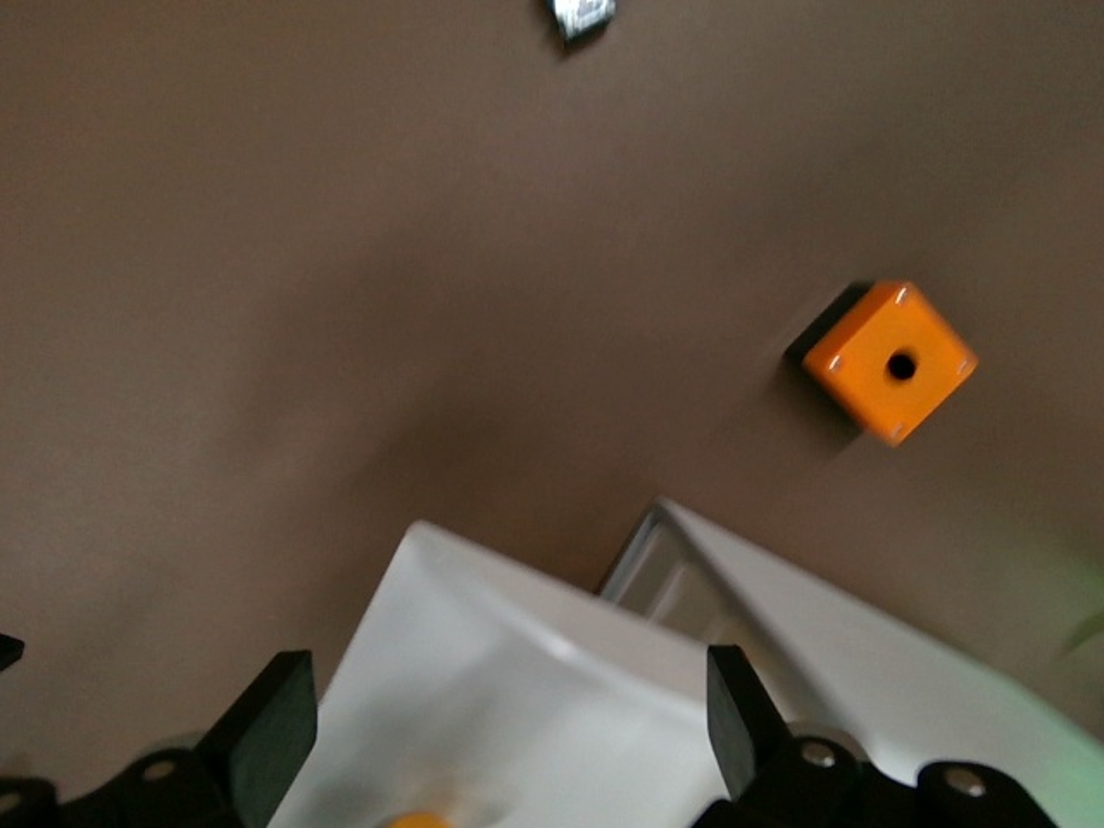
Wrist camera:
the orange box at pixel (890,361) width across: 8.2 cm
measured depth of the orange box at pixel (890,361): 43.0 cm
